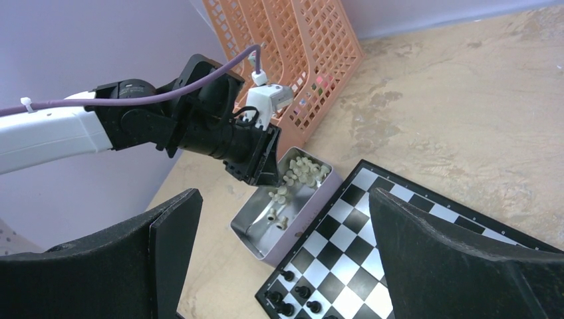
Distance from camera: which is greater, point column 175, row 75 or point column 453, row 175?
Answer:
point column 175, row 75
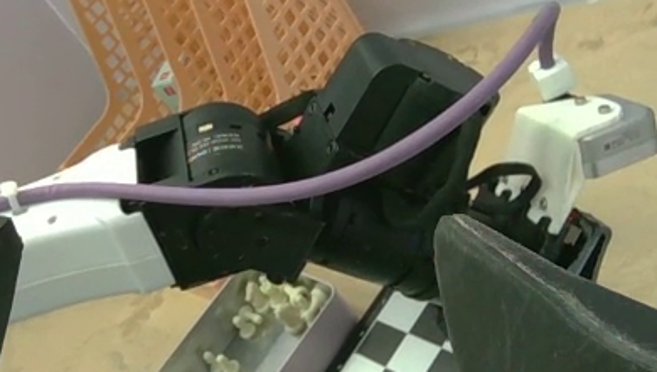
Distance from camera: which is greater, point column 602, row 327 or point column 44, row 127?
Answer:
point column 44, row 127
